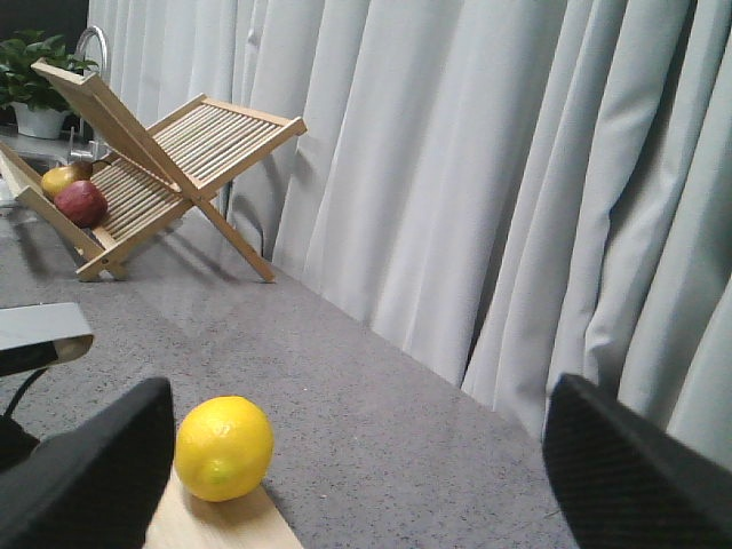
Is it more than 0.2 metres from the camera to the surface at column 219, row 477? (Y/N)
Y
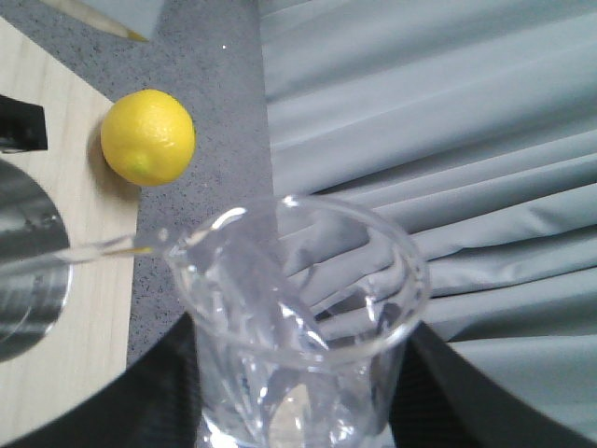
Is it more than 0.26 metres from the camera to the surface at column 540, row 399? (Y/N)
Y
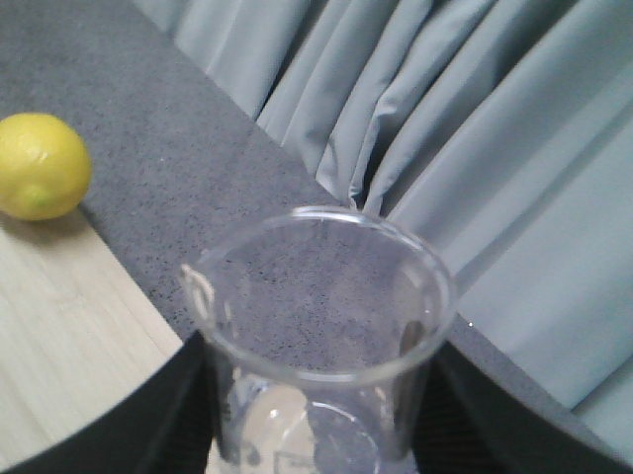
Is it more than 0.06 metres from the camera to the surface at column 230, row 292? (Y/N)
Y
